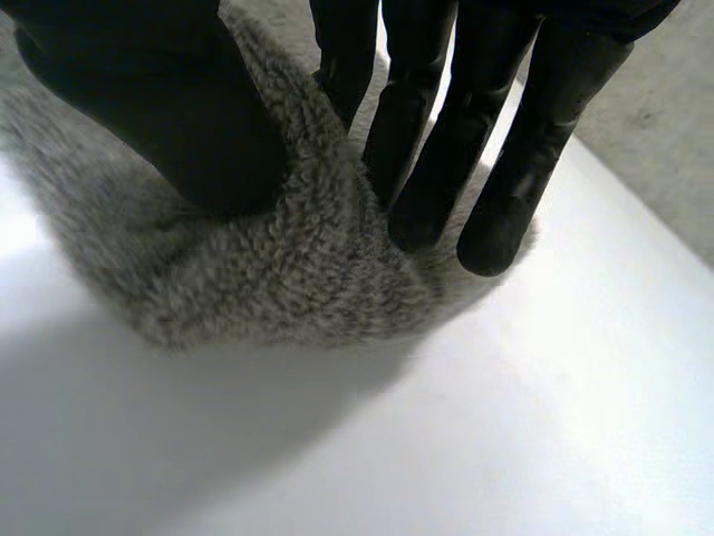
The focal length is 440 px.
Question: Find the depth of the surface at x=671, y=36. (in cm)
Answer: Close to 54.8 cm.

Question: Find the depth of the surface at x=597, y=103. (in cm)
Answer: Close to 61.3 cm.

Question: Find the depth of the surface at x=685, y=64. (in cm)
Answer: Close to 54.5 cm.

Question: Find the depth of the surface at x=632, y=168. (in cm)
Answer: Close to 60.6 cm.

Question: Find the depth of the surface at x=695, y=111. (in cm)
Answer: Close to 54.9 cm.

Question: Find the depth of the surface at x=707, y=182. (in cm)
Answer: Close to 55.8 cm.

